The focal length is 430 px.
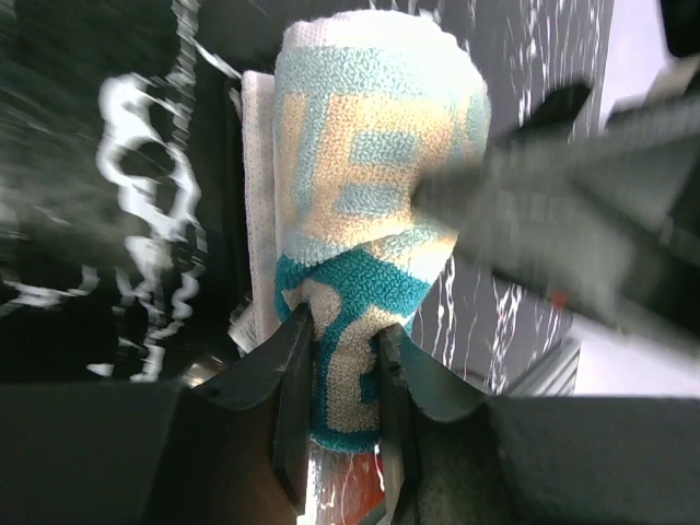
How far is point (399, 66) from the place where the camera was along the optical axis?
108 mm

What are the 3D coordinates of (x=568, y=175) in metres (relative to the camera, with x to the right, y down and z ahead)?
(0.052, -0.022, 0.102)

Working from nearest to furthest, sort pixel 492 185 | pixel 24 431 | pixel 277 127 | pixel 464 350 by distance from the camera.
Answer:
pixel 24 431
pixel 492 185
pixel 277 127
pixel 464 350

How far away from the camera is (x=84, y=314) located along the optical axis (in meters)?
0.109

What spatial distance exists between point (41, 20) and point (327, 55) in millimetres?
65

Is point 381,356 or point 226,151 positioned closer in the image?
point 381,356

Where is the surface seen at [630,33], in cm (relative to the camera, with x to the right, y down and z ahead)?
(36.1, -30.2, 54.7)

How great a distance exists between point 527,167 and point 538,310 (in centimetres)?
37.6

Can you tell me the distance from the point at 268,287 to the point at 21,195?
2.92 inches

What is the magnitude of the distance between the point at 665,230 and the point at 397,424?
85mm

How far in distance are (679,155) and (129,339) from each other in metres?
0.152

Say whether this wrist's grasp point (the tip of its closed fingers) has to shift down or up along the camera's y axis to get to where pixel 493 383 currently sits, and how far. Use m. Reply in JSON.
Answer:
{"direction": "down", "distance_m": 0.081}

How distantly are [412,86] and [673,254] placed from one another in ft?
0.259

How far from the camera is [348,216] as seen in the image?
0.113m

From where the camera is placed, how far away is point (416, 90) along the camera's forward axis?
0.109 m

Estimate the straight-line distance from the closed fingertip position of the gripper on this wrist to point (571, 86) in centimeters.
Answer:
15.2

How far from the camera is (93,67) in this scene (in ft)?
0.336

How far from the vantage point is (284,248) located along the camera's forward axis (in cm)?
12.5

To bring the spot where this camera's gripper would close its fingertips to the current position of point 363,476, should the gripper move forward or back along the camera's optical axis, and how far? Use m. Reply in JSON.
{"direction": "forward", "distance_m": 0.075}

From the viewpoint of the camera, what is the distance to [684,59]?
18.1cm

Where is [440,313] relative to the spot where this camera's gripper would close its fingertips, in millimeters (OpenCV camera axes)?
(57, 10, 115)

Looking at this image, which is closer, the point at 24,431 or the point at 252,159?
the point at 24,431

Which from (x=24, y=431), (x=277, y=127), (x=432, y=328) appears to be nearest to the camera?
(x=24, y=431)

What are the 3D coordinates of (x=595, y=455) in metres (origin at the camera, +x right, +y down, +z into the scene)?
(0.018, 0.014, 0.031)

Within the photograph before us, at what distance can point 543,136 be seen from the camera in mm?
187

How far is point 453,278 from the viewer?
273 mm

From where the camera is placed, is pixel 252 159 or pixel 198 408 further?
pixel 252 159
